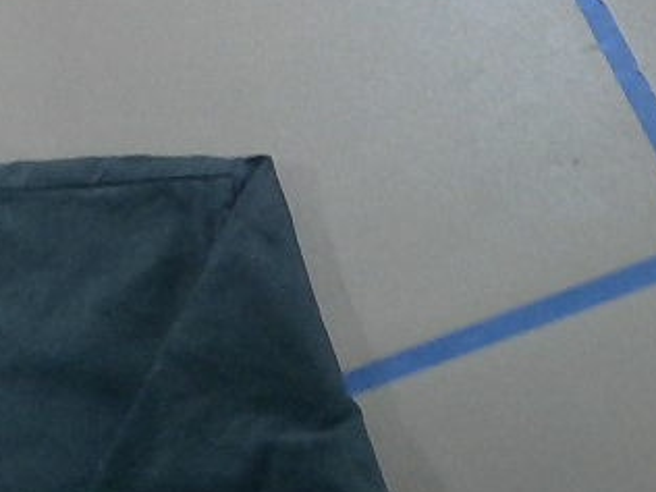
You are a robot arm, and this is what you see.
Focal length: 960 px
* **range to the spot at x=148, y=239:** 42.2 cm
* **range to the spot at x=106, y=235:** 42.8 cm
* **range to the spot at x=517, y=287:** 37.6 cm
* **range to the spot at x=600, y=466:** 34.8 cm
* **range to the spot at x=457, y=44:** 41.8 cm
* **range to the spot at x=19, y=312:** 41.7 cm
